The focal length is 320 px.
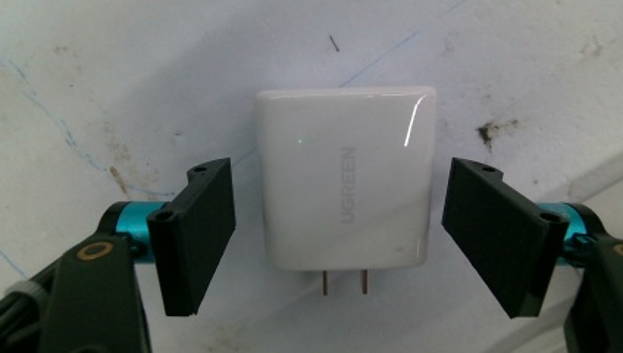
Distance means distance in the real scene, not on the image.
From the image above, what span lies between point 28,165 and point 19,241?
3.0cm

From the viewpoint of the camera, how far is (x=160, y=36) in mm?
99

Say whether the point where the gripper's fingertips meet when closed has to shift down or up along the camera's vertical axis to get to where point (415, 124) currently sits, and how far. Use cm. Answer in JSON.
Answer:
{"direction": "up", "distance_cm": 2.0}

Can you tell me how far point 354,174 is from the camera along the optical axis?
0.079 metres

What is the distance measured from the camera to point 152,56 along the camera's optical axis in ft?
0.331

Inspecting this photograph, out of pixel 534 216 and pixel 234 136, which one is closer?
pixel 534 216

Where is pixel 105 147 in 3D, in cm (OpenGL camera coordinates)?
(-7.0, 1.0, -10.8)

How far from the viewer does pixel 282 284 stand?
12.0cm

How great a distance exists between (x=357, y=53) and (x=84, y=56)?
0.087m

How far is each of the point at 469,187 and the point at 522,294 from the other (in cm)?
2.8

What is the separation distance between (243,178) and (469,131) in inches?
3.04

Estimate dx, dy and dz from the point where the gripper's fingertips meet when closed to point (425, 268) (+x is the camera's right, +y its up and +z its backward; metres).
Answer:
(0.032, -0.026, -0.003)

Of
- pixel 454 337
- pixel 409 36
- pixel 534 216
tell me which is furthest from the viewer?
pixel 454 337

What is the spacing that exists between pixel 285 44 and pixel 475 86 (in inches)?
2.43

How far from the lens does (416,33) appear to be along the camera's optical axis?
0.321 ft

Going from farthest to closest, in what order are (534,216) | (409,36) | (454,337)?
(454,337), (409,36), (534,216)

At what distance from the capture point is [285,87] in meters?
0.102

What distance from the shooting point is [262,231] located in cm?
11.5

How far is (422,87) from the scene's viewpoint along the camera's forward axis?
76 mm

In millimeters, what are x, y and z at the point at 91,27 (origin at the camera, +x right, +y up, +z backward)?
(-69, 47, -99)

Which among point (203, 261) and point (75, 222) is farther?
point (75, 222)

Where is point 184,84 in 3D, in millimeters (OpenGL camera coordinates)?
(-41, 30, -103)

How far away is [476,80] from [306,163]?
0.064 m

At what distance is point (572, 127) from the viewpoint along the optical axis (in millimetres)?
104

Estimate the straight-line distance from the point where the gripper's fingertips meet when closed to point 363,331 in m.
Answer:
0.055

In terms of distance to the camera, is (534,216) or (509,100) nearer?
(534,216)

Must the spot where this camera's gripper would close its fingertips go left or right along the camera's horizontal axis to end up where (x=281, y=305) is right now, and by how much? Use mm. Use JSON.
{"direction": "left", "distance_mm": 21}
